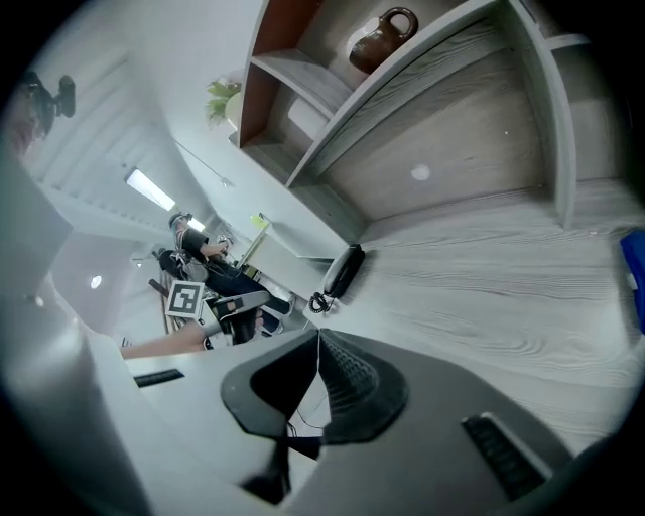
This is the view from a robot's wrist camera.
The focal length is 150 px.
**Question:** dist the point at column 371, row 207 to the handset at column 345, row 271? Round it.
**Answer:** 27 centimeters

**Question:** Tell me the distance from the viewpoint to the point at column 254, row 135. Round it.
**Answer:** 41 centimeters

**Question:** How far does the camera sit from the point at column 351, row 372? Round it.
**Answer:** 7 centimeters

